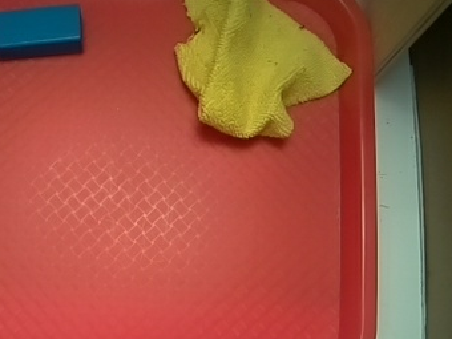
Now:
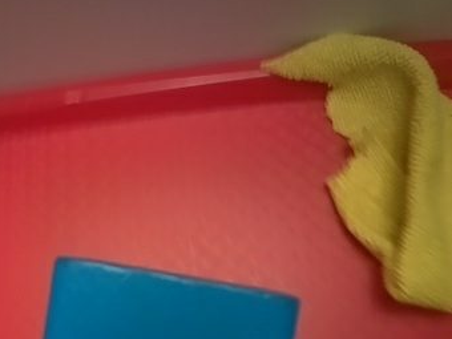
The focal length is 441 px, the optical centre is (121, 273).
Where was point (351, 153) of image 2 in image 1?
[195, 31]
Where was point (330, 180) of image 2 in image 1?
[176, 46]
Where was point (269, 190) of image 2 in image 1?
[135, 50]
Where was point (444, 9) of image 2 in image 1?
out of view
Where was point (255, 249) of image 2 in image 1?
[119, 89]
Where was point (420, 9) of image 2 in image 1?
out of view
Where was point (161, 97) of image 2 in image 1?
out of view
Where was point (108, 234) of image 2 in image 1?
[15, 68]
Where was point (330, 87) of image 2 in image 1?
out of view
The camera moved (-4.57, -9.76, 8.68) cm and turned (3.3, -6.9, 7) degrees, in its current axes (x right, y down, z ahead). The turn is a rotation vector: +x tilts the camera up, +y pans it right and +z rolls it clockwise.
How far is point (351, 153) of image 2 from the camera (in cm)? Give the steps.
Match in image 1: (195, 31)
Lens distortion: too large to triangulate
Depth by eye ≈ 21.3 cm
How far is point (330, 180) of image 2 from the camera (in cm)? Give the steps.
Match in image 1: (176, 46)
Lens distortion: too large to triangulate
Depth by eye ≈ 21.2 cm
